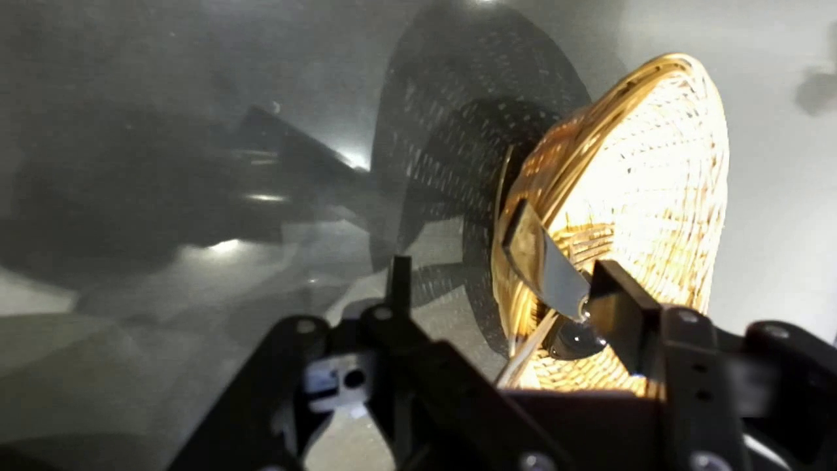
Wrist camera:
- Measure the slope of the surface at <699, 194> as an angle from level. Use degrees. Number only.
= 72
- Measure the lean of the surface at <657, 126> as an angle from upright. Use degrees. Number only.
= 21
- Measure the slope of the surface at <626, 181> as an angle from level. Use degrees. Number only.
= 43
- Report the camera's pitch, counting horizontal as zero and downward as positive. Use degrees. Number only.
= 48
